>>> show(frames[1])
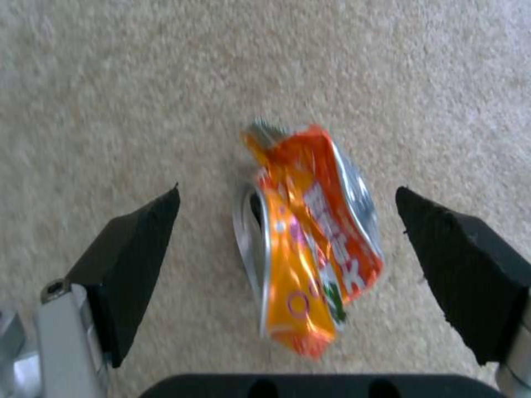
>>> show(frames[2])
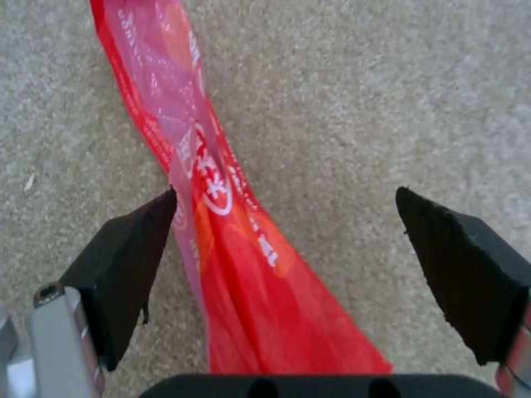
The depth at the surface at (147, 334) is 6.0 inches.
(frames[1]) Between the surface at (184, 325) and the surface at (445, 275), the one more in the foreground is the surface at (445, 275).
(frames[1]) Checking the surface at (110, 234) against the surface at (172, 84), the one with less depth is the surface at (110, 234).
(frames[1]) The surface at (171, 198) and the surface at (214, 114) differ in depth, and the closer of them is the surface at (171, 198).
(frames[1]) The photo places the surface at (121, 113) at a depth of 5.6 inches.
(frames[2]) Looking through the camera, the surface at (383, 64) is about 8.0 inches away.
